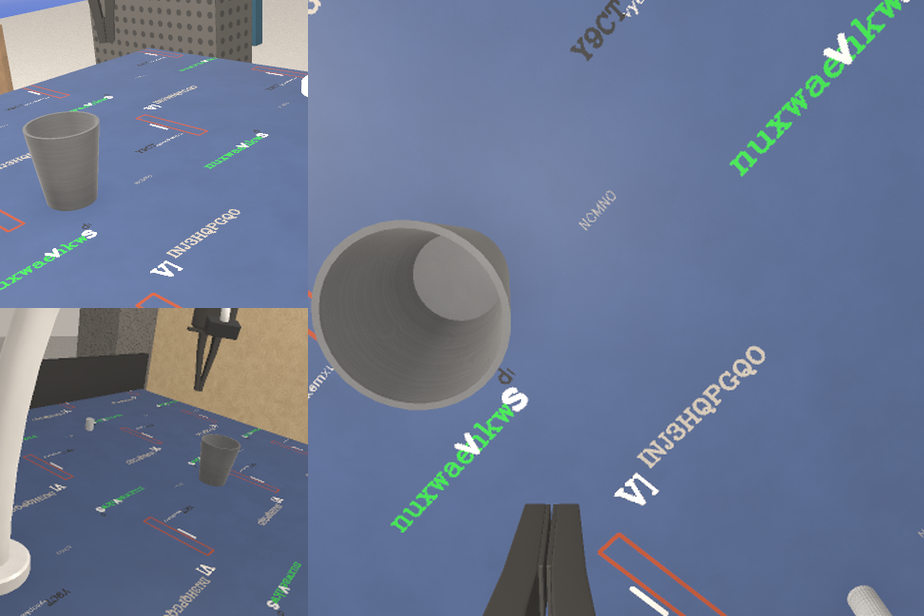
Q: What's the distance from my viewpoint to the cup located at (414, 312)? I need it in mm. Roughly is fine.
A: 272 mm.
Q: What's the spatial distance between the cap located at (867, 602) and the surface at (360, 9)? I need it in mm. Roughly is fine.
A: 454 mm.
Q: camera to the surface at (531, 253) longer than camera to the cap located at (867, 602)? (Y/N)
A: N.
Q: Depth to the surface at (737, 87), please. I need it in mm. Roughly is fine.
A: 272 mm.
Q: Report the depth value at the surface at (520, 361). I need it in mm. Roughly is fine.
A: 302 mm.
Q: Tell me the distance from the viewpoint to the surface at (606, 117). I need it in mm. Roughly is fine.
A: 271 mm.
Q: How far is the surface at (697, 395) from where the picture was taken? I need it in mm. Roughly is fine.
A: 315 mm.
